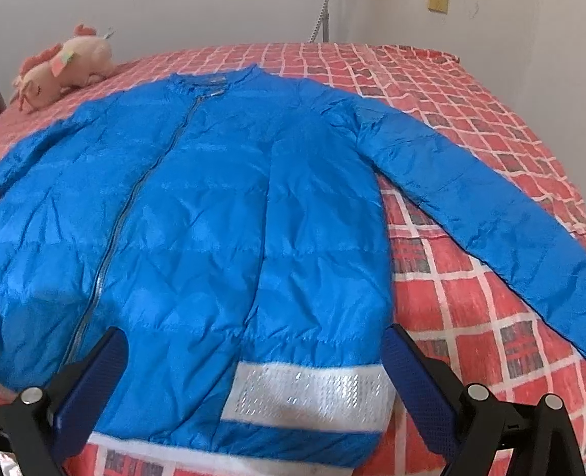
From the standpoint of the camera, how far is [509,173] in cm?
35.1

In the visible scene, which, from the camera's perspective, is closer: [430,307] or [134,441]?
[134,441]

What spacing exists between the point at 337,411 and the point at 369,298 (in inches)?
2.95

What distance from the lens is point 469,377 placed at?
0.614 ft

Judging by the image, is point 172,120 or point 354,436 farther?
point 172,120

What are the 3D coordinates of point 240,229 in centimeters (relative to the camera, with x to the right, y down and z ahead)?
(-4.1, -0.7, 24.5)

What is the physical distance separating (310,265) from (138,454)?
175 mm

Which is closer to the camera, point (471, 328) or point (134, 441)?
point (134, 441)

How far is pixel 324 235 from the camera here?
241mm

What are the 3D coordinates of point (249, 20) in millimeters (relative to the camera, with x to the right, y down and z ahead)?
(-141, -856, 1015)

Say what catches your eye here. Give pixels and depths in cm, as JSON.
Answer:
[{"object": "jacket", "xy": [213, 217], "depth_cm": 25.0}]

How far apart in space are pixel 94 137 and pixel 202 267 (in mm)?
322

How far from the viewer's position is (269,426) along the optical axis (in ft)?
0.505

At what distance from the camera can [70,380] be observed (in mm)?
64

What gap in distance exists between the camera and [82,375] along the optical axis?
0.223ft

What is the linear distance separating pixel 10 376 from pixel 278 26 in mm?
1300

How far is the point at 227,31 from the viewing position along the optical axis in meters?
1.048

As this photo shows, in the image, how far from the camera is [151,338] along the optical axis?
183 millimetres
